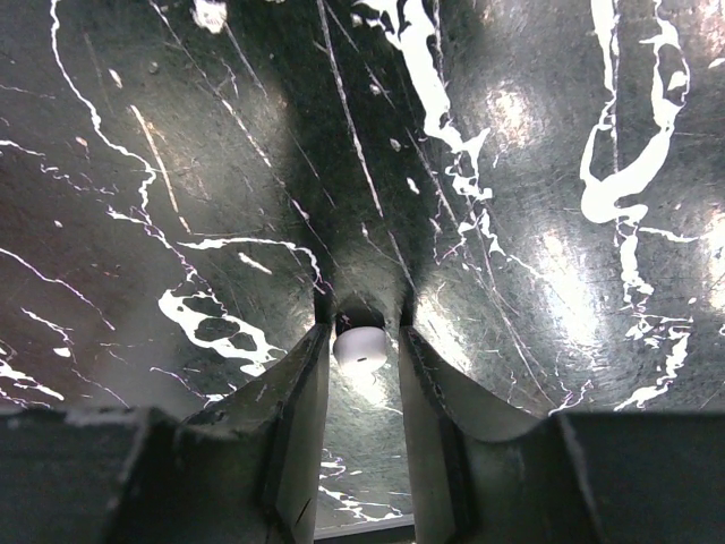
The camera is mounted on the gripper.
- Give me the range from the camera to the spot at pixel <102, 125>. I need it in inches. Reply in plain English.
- The spot at pixel <102, 125> sits 4.0 in from the camera.
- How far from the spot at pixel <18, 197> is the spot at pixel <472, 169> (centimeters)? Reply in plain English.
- The distance separating the spot at pixel <472, 169> and the spot at pixel <18, 197> is roughly 11.9 cm.
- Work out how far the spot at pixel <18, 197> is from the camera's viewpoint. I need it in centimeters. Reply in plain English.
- In this image, the depth of the spot at pixel <18, 197> is roughly 11.7 cm.
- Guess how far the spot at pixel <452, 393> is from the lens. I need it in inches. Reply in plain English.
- The camera is separated from the spot at pixel <452, 393> by 3.4 in.
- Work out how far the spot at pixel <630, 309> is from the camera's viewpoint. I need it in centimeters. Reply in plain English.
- The camera is separated from the spot at pixel <630, 309> by 14.0 cm.
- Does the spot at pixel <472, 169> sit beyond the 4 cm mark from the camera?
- yes
